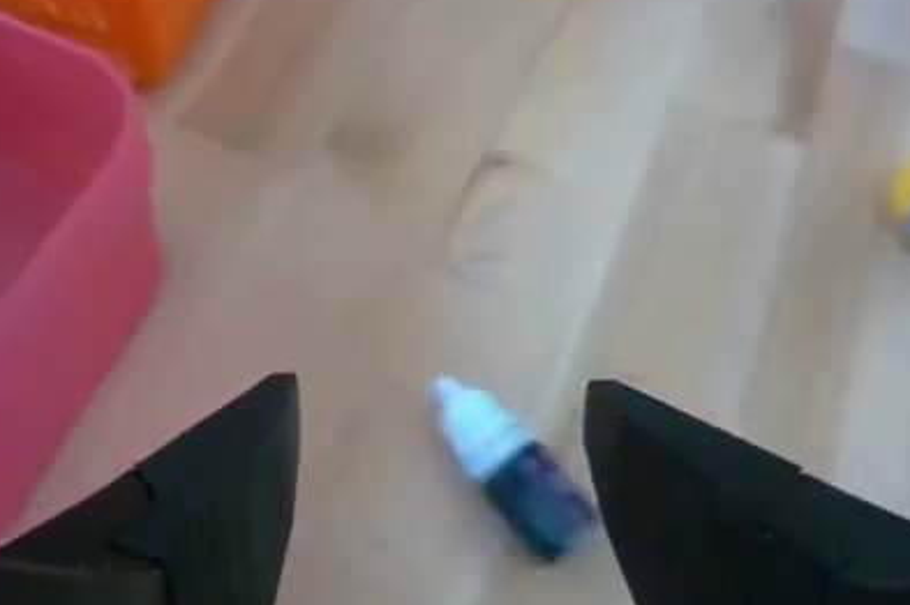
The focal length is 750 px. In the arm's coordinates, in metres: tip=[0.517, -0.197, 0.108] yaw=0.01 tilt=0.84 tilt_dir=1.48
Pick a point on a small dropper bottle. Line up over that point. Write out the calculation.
Small dropper bottle: pixel (504, 458)
Spot straight below the gripper: (380, 512)
Error right in the image: about 0.027 m
Error up in the image: about 0.010 m
Image right, in the arm's axes = (cos(yaw), sin(yaw)) = (cos(0.01), sin(0.01)) = (1.000, 0.010)
Image up, in the arm's axes = (-sin(yaw), cos(yaw)) = (-0.010, 1.000)
Move = error right * image right + error up * image up = 0.027 * (1.000, 0.010) + 0.010 * (-0.010, 1.000) = (0.027, 0.010) m
Target = tip + move = (0.517, -0.197) + (0.027, 0.010) = (0.544, -0.187) m
Distance to move = sqrt(0.027^2 + 0.010^2) = 0.029 m
Already lined up (within 0.02 m)? 0.029 >= 0.02, so no
